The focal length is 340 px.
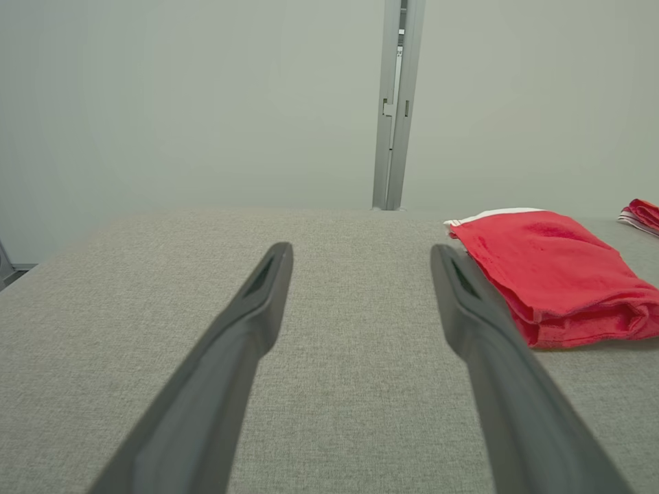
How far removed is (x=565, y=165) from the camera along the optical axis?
78.7 cm

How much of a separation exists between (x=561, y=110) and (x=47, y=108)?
118.5 centimetres

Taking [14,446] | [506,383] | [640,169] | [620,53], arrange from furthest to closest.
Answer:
[640,169] → [620,53] → [14,446] → [506,383]

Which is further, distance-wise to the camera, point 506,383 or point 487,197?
point 487,197

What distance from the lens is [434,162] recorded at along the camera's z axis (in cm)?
79.8

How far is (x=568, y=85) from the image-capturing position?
2.286ft

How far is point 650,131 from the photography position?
73.7 centimetres

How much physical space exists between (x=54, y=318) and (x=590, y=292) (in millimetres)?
476

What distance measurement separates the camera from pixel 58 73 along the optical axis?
0.724m

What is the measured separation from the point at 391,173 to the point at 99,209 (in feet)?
2.482

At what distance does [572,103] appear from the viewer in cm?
71.5

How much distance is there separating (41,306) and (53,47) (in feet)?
2.210

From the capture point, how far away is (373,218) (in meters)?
0.489

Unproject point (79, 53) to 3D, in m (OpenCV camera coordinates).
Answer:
(-0.528, -0.411, 0.703)

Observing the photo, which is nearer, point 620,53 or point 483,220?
point 483,220

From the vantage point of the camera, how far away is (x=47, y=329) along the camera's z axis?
30.4 cm

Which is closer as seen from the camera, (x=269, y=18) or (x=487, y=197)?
(x=269, y=18)

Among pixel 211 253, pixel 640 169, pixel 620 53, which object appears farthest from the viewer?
pixel 640 169

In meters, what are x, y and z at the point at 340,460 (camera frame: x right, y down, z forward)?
(0.007, 0.131, 0.207)

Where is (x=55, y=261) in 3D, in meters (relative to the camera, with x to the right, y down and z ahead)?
(-0.331, 0.018, 0.417)

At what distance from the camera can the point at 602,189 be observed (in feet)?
2.672

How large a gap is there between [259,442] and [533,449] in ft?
0.665

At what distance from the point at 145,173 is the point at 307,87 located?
44.9 cm
